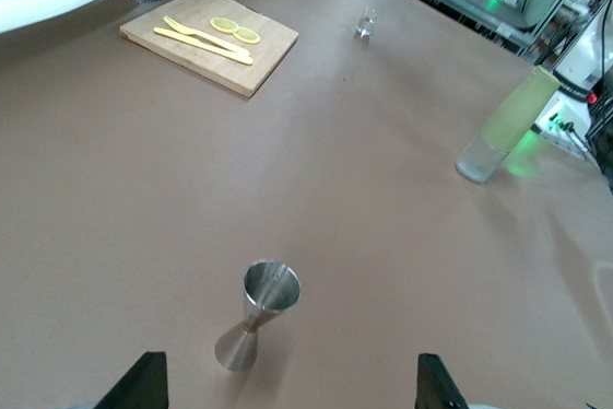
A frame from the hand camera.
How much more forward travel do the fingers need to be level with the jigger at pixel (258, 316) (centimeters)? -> About 16.2 centimeters.
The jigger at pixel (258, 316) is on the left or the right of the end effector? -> Left.
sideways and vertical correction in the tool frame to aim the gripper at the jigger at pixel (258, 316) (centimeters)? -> 3.9 centimeters left, then 4.2 centimeters down.
